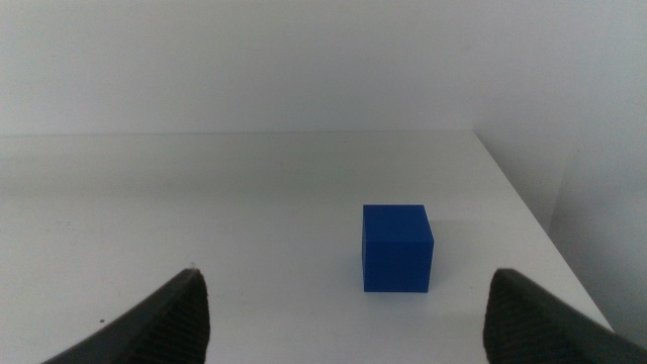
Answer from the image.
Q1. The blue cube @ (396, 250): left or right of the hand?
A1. right

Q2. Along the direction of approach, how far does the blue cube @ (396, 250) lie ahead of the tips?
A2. about 0.195 m

